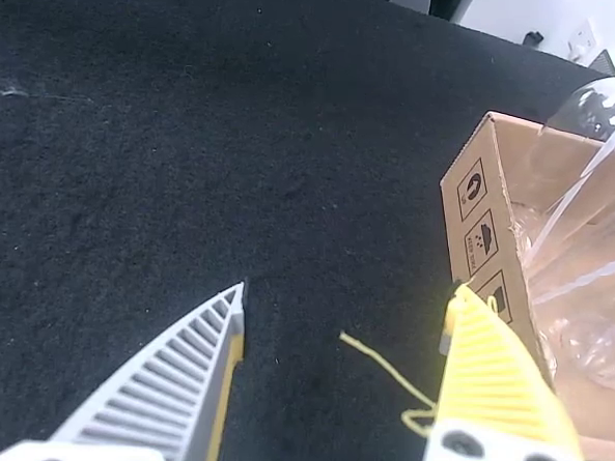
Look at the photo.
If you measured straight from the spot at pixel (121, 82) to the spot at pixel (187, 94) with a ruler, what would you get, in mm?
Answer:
Around 36 millimeters
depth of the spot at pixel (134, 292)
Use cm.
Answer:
Around 19.1 centimeters
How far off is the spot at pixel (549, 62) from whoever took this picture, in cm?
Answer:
Around 38.8 centimeters
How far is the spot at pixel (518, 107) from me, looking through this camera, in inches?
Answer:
Around 13.3 inches
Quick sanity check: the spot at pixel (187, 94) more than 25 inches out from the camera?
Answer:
No
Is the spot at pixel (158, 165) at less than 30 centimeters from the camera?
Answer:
Yes
